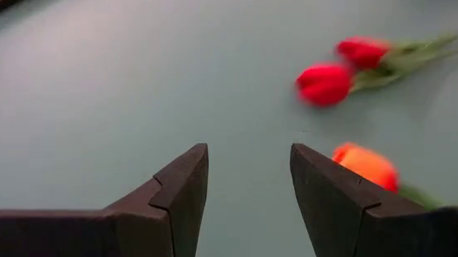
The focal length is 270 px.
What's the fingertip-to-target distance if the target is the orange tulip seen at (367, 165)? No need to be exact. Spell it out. one hundred nine millimetres
